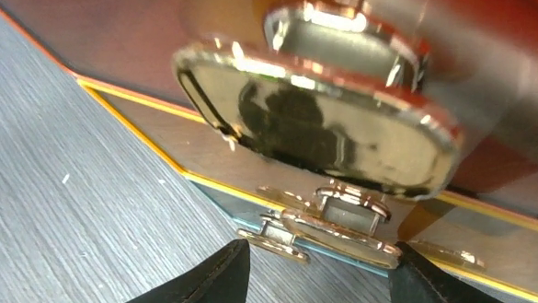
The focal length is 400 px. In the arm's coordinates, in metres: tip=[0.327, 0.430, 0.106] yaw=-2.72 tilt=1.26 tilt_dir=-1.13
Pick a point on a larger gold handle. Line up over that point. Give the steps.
Larger gold handle: at (326, 127)
Spot straight below the gripper: (316, 249)
Error right in the picture ≈ 0.011 m
Error up in the picture ≈ -0.010 m, after correcting for the viewing angle (in raw pixels, the point is above the landing spot)
Picture right, in the arm's axes = (cos(yaw), sin(yaw)) = (cos(-2.72), sin(-2.72)) = (-0.912, -0.409)
Picture up, in the arm's axes = (-sin(yaw), cos(yaw)) = (0.409, -0.912)
Move = error right · picture right + error up · picture up = 0.011 · (-0.912, -0.409) + (-0.010) · (0.409, -0.912) = (-0.014, 0.005) m
Goal = tip + move = (0.327, 0.430) + (-0.014, 0.005) = (0.313, 0.435) m
Distance to move = √((-0.014)² + 0.005²) = 0.015 m
Lined up before the move (within 0.02 m)? 0.015 < 0.02, so yes
